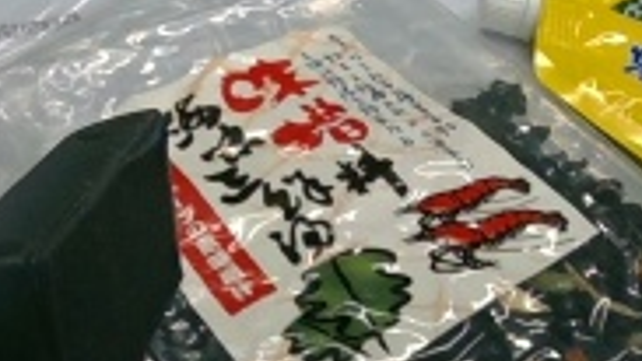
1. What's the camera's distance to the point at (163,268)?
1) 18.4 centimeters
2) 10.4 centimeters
2
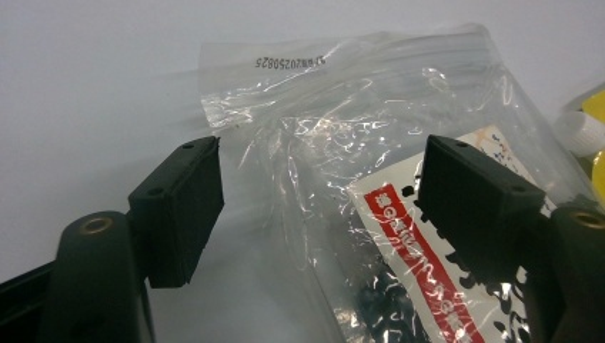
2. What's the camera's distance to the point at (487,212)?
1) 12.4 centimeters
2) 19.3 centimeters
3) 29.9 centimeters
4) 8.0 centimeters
4
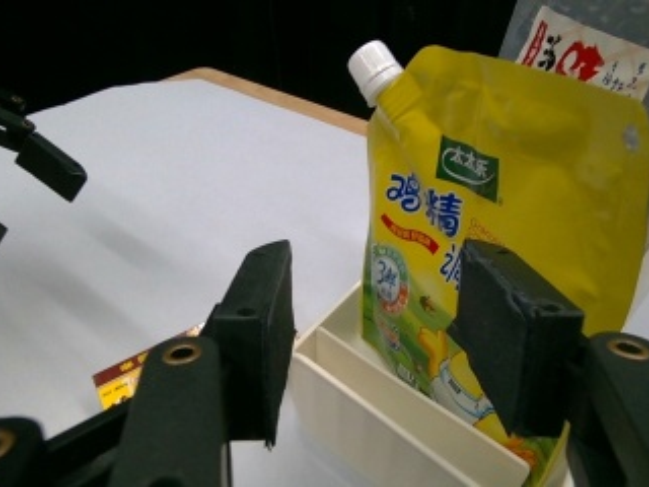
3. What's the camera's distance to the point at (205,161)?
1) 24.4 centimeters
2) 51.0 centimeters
2
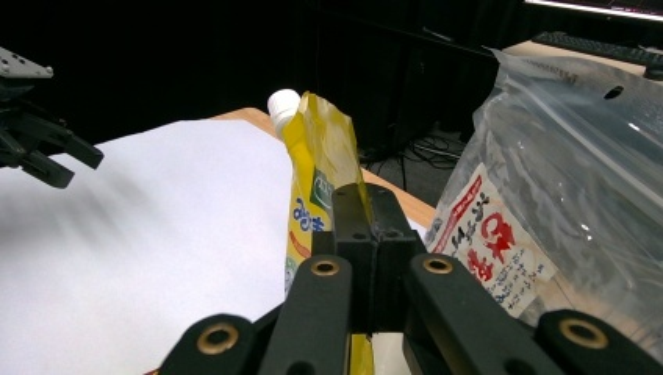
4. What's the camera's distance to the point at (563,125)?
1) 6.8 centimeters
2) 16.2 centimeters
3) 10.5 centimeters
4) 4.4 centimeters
2
